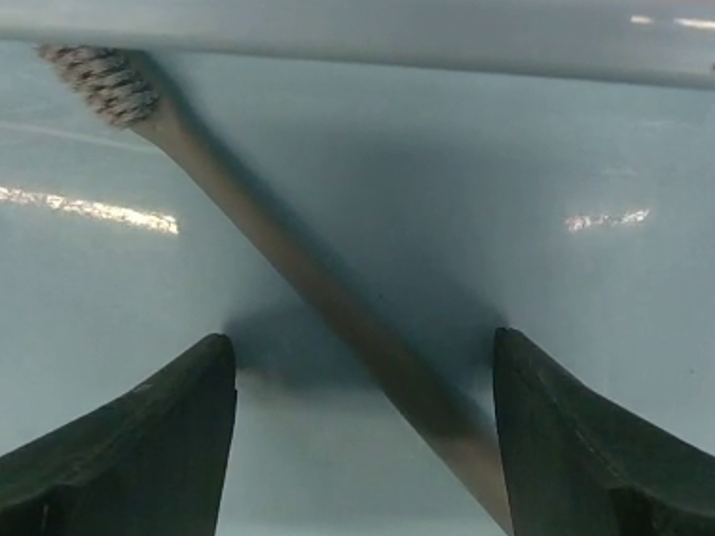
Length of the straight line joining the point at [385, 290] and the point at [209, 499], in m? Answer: 0.050 metres
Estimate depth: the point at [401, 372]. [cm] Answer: 15.0 centimetres
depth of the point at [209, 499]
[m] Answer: 0.128 metres
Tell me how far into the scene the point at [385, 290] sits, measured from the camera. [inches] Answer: 5.7 inches
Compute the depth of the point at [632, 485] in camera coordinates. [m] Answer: 0.070 metres
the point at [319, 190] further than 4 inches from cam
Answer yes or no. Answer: Yes
